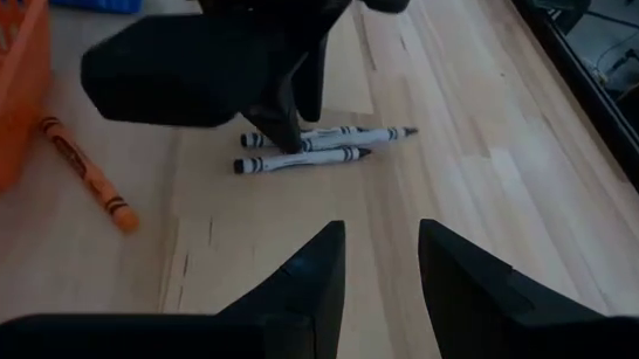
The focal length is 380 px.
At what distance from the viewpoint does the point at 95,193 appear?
19.4 cm

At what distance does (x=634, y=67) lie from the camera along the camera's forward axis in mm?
2310

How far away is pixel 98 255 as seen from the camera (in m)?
0.182

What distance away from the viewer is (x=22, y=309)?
16.3cm

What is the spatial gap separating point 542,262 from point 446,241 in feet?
0.691

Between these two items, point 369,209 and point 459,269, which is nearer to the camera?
point 459,269

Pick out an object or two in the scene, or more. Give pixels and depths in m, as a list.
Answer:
- orange crayon (84, 174): 0.196 m

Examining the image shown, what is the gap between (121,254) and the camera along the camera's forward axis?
0.606 feet

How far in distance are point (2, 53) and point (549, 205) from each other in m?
0.375

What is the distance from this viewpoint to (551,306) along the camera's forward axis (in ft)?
0.189

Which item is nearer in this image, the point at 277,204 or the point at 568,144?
the point at 277,204

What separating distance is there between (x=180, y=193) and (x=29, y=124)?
8.2 centimetres

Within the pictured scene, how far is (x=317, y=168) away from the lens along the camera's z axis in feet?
0.801

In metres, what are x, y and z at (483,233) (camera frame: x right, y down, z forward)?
(0.112, 0.036, 0.252)

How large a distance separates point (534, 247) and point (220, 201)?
212 mm

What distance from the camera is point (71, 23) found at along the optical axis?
257mm

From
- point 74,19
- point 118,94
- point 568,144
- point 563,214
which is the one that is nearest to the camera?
point 118,94

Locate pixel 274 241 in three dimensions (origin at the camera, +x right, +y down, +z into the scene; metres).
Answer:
(-0.024, 0.033, 0.209)
